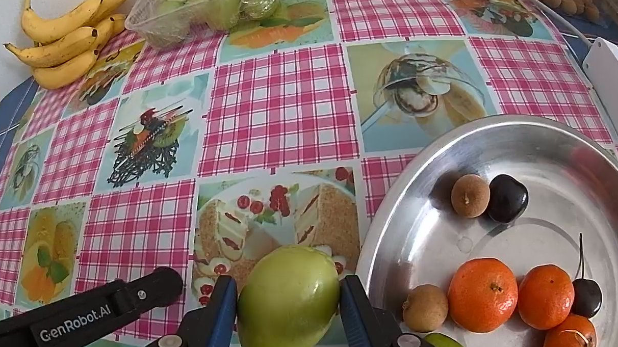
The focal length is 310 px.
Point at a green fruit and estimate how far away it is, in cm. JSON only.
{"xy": [290, 294], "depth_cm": 10.8}
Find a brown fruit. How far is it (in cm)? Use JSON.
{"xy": [469, 192], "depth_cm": 15.9}
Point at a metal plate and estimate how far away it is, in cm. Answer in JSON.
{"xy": [418, 241], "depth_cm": 17.4}
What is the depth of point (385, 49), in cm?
24.3
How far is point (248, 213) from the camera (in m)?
0.21
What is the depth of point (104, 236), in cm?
24.1
